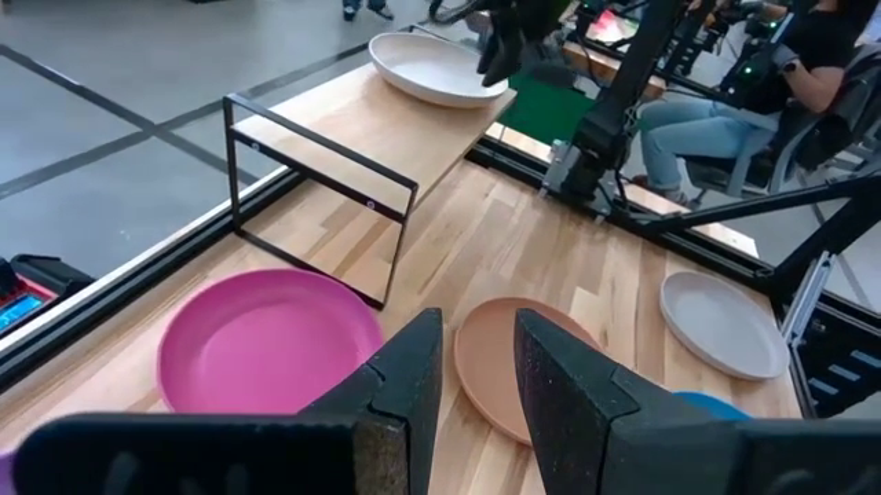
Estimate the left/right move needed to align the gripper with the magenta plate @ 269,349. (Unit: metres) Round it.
0.18m to the left, approximately.

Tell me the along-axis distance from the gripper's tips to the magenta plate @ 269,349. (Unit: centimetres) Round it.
The magenta plate @ 269,349: 28cm.

